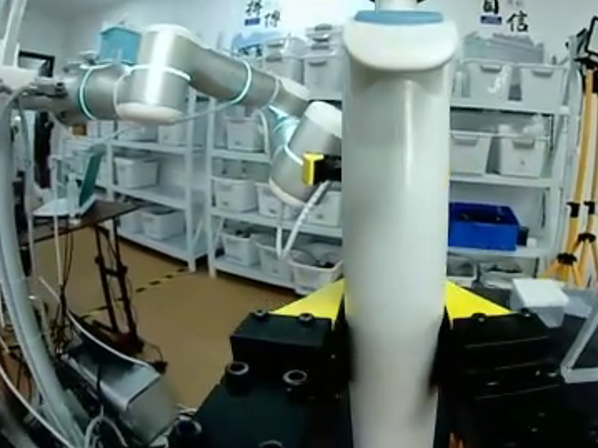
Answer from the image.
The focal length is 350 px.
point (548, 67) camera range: 4.6 ft.
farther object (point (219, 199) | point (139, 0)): Point (139, 0).
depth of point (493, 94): 5.3 ft.
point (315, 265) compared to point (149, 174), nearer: Point (315, 265).
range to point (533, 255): 5.5 ft.
